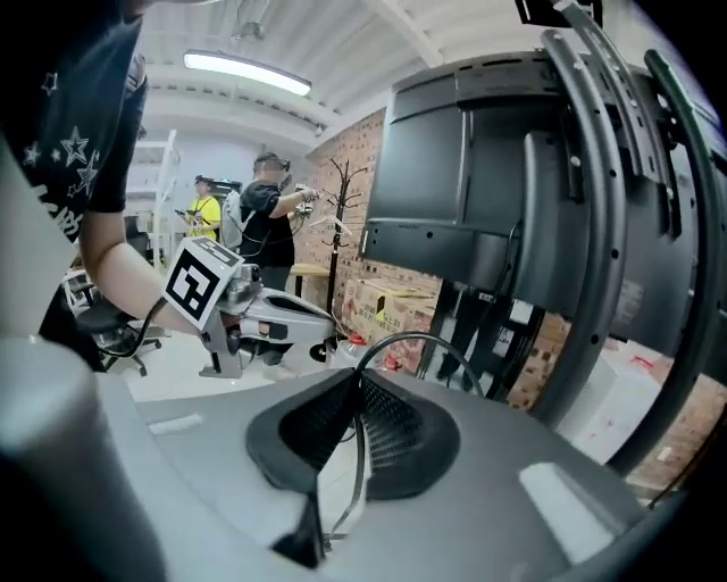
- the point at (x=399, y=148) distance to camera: 0.4 meters
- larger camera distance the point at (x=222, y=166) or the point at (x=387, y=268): the point at (x=222, y=166)
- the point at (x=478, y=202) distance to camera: 0.3 meters
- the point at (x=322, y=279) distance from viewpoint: 2.0 meters
